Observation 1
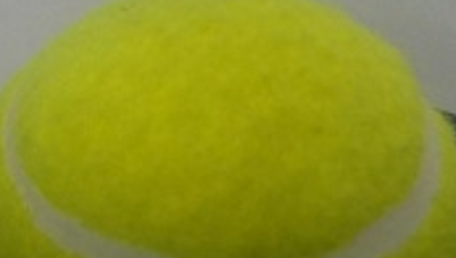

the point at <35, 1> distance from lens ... 136 mm
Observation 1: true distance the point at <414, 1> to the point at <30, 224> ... 97 mm
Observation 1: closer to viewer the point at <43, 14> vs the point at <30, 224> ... the point at <30, 224>
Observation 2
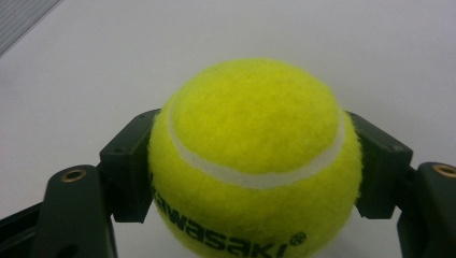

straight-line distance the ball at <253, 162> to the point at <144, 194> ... 44 mm
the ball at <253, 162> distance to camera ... 59 mm
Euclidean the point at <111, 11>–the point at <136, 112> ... 138 mm
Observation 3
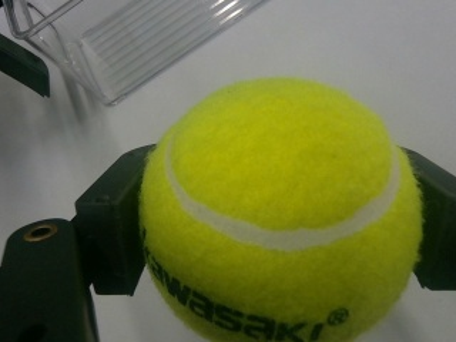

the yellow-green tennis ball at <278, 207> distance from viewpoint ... 58 mm
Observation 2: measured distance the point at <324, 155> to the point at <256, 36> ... 160 mm
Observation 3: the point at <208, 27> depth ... 236 mm
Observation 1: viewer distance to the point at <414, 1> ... 126 mm
